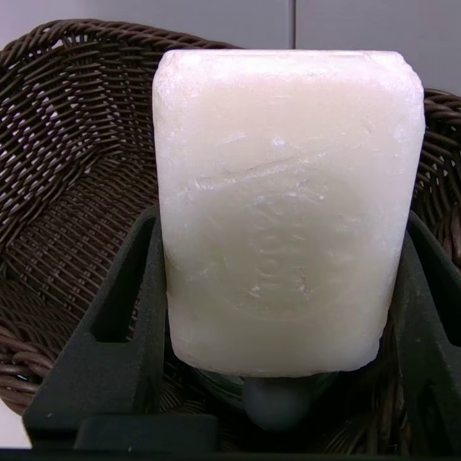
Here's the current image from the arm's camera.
Input: Quick check: width of the white soap block?
a: 6.0 cm b: 4.0 cm
Output: a
Input: how long the white soap block is?
a: 22.9 cm b: 5.2 cm c: 14.0 cm d: 8.5 cm
Output: d
